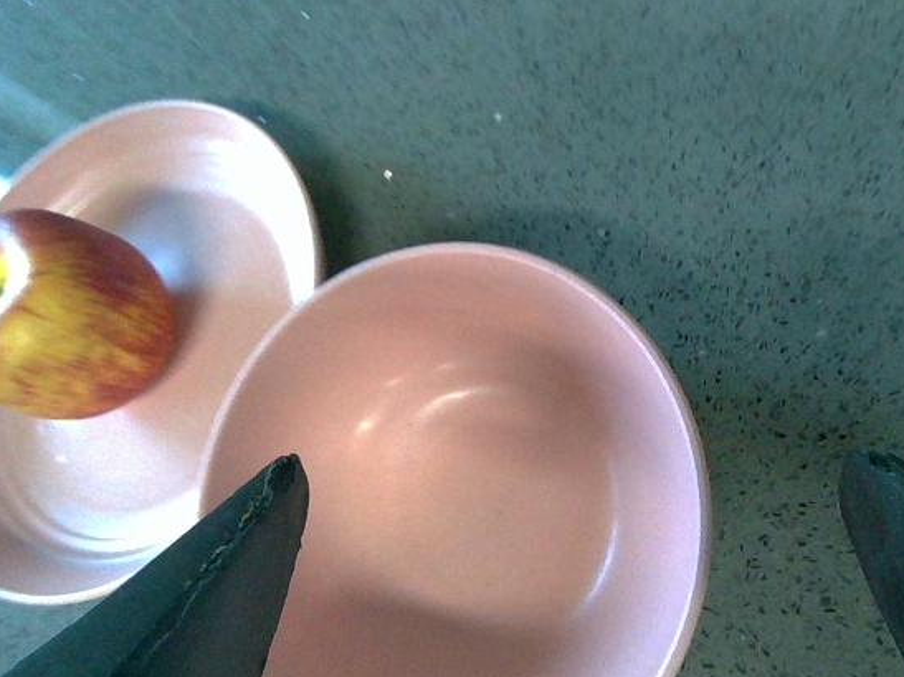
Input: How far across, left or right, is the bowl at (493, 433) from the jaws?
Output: Left by 0.010 m
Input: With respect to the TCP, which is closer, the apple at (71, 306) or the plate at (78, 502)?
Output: The apple
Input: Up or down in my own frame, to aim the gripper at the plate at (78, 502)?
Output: Down
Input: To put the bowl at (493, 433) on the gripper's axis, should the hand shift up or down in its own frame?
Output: Down
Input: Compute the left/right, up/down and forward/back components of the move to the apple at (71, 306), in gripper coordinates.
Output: Left by 0.147 m; down by 0.032 m; forward by 0.110 m
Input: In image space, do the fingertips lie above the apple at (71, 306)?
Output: No
